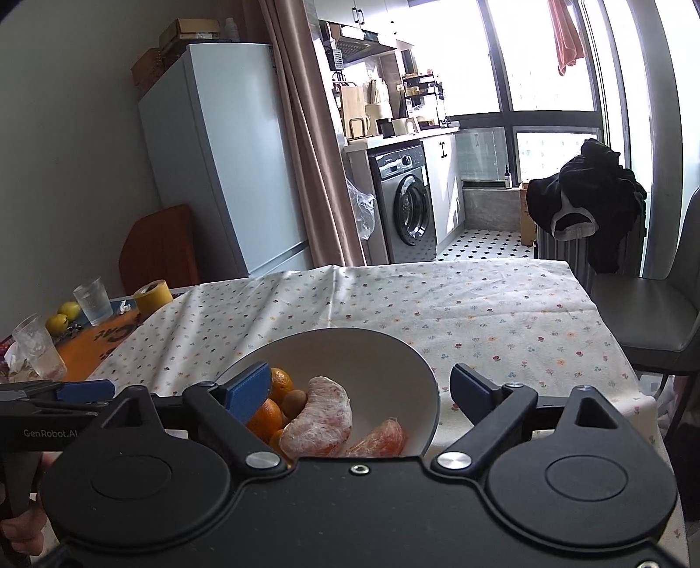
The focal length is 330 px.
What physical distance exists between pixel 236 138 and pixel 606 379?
46.29 inches

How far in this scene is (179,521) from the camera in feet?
0.117

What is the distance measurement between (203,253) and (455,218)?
2.035m

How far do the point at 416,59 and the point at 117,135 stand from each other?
2.501 meters

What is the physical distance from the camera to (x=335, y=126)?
4.151 feet

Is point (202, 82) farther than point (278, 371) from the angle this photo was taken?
Yes

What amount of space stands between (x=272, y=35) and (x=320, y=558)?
1.472m

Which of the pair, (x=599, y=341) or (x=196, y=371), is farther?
(x=196, y=371)

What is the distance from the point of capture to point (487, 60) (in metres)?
2.054

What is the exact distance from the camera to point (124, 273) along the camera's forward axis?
1.129m

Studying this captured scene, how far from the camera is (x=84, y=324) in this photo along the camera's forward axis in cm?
61.4

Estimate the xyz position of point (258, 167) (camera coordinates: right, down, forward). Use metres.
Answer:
(-0.366, -0.440, 1.097)

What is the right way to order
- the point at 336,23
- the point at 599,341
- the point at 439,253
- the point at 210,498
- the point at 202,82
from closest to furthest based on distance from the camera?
the point at 210,498, the point at 599,341, the point at 202,82, the point at 336,23, the point at 439,253

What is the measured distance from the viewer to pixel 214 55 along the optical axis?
2.736 feet

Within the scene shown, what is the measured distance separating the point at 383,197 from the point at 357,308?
1369 millimetres

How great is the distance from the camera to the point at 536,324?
1.057 feet

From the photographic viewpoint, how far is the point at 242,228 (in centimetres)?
107.4

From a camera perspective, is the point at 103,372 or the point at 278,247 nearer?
the point at 103,372

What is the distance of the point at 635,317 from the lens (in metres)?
0.678

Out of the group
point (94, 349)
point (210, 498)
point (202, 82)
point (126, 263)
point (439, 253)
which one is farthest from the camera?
point (439, 253)

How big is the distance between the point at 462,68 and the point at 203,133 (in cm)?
236.5

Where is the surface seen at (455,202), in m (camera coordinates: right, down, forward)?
(0.790, -0.708, 2.544)

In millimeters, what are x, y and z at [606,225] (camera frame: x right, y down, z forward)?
(817, -206, 835)
